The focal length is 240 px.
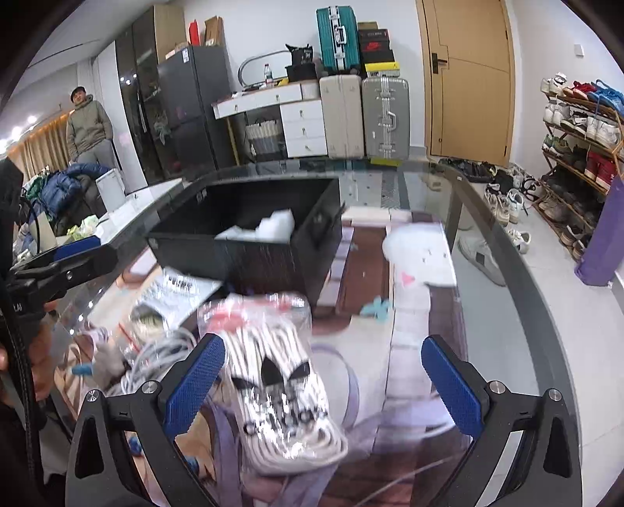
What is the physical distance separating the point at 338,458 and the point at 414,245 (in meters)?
0.221

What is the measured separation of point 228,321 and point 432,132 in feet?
7.822

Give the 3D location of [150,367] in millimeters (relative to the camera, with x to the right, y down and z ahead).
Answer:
(-123, 69, 127)

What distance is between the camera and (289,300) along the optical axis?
16.5cm

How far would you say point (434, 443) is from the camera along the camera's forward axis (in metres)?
0.107

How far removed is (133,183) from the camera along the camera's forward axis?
92.24 inches

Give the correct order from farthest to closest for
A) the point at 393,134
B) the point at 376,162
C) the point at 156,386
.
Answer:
1. the point at 393,134
2. the point at 376,162
3. the point at 156,386

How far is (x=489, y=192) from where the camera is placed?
3.367ft

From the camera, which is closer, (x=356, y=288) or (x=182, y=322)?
(x=182, y=322)

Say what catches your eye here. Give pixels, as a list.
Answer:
- standing person (90,125)

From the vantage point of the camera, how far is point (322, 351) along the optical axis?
169 mm

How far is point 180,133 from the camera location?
1775 millimetres

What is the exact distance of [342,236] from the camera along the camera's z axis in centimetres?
27.6

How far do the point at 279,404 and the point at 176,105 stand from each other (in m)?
2.600

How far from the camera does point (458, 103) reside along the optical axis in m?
1.521

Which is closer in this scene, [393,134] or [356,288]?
[356,288]

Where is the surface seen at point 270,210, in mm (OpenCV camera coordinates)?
(-62, -70, 269)

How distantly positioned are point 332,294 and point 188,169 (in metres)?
2.583
